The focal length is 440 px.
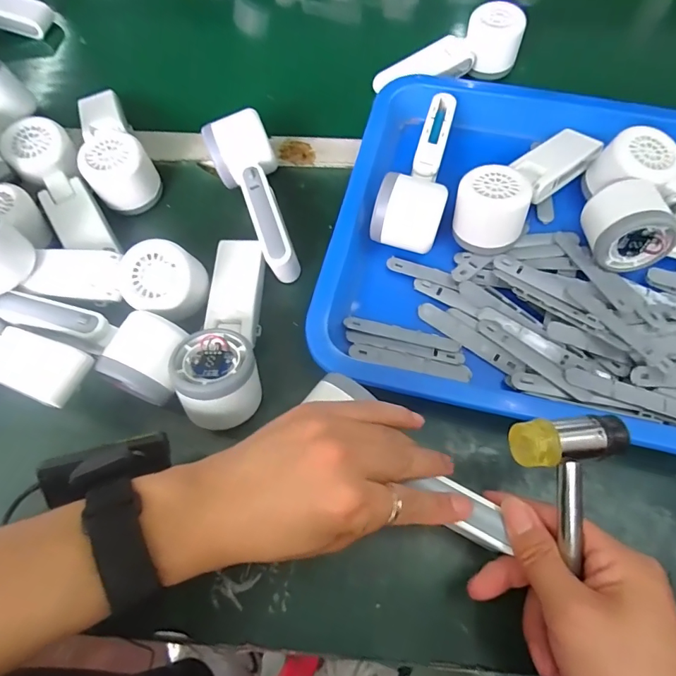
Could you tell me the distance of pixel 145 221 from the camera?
0.447m

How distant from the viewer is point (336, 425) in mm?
243

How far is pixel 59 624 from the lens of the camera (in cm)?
20.2

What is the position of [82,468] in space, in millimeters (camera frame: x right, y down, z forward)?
(-147, 75, 255)

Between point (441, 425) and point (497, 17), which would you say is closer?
point (441, 425)

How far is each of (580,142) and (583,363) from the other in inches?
8.58

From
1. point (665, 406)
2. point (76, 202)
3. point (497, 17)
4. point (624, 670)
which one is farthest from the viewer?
point (497, 17)

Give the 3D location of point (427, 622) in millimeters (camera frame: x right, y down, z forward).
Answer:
(58, 182, 284)

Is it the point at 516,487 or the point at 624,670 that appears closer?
the point at 624,670

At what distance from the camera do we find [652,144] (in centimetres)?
36.9

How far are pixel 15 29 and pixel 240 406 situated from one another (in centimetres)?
58.8

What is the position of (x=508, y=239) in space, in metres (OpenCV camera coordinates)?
(0.143, -0.083, 0.372)

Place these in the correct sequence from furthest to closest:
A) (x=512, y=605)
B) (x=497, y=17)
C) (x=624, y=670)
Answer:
(x=497, y=17), (x=512, y=605), (x=624, y=670)

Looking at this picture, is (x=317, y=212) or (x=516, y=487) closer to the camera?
(x=516, y=487)

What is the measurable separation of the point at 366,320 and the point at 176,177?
0.245 meters

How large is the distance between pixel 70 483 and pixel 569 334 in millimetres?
349

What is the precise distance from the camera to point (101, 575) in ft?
0.682

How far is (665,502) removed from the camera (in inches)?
12.29

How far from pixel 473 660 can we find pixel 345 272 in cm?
29.1

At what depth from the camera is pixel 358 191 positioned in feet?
1.275

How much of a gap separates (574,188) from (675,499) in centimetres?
27.4

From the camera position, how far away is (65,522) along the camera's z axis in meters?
0.220

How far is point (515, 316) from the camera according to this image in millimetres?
354
